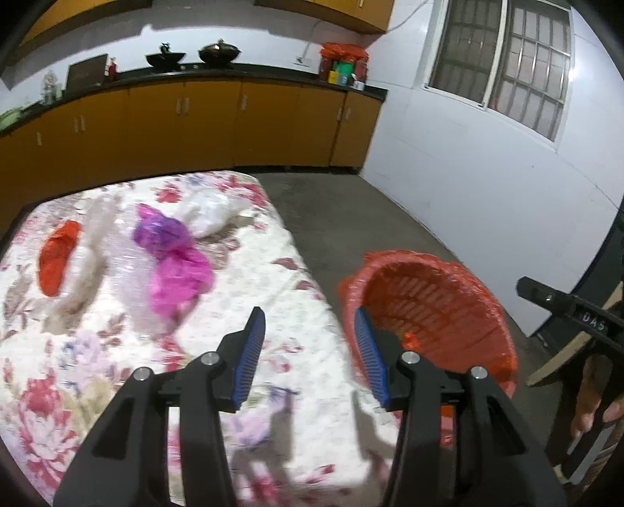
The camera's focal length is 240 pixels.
Measured in 3D, the distance from the surface at [389, 212] to the surface at [165, 130] is 65 inches.
The actual distance between the surface at [290, 360] and the surface at [141, 348] is close to 6 inches.
The surface at [141, 348] sits 7 inches from the camera.
The depth of the surface at [399, 258] is 14 inches.
The distance from the surface at [399, 258] to the surface at [322, 245] is 34 inches.
From the lens, the surface at [165, 130] is about 46 inches away.
Looking through the camera, the surface at [386, 270] is about 13 inches away.
Measured from the camera, the surface at [389, 212] is 66 inches away.
